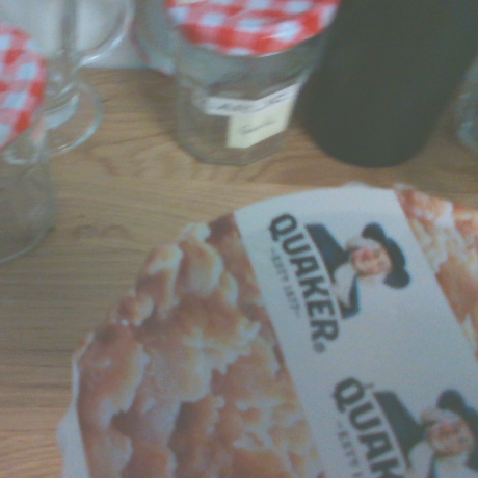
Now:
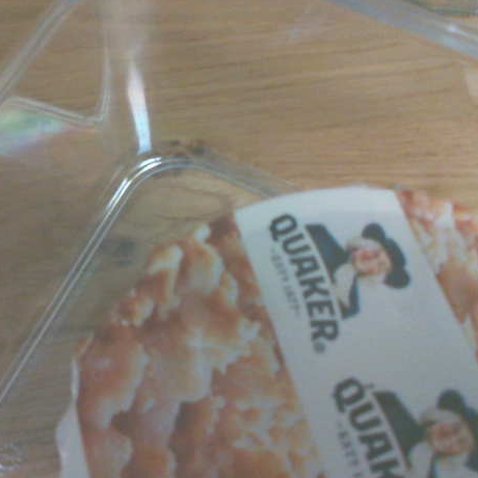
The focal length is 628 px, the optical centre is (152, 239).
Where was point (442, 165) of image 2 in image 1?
out of view
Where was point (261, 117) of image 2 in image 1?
out of view
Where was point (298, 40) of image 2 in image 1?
out of view
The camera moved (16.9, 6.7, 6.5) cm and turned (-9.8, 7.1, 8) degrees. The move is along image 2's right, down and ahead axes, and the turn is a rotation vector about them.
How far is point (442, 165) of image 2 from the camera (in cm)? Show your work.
Same point in image 1: out of view, so can't triangulate
Depth by eye ≈ 37.2 cm
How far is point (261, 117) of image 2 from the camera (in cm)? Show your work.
Same point in image 1: out of view, so can't triangulate
Depth by eye ≈ 38.5 cm
